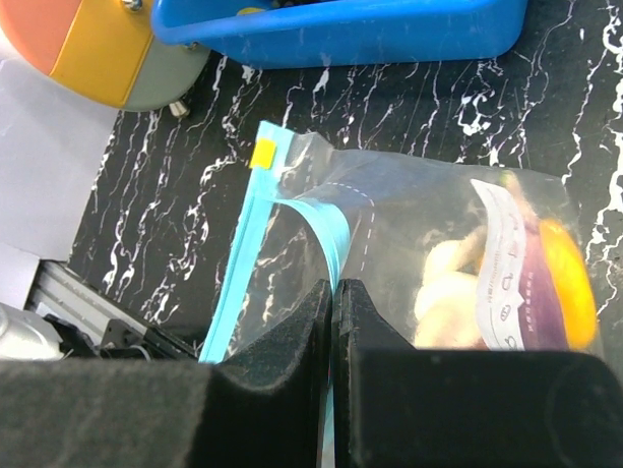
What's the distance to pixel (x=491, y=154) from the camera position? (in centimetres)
37.6 cm
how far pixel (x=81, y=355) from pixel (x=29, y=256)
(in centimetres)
36.2 cm
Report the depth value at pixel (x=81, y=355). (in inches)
18.5 in
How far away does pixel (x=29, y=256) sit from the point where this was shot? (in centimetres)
74.8 cm
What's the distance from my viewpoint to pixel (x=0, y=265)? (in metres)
0.720 m
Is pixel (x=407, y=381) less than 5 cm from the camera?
Yes
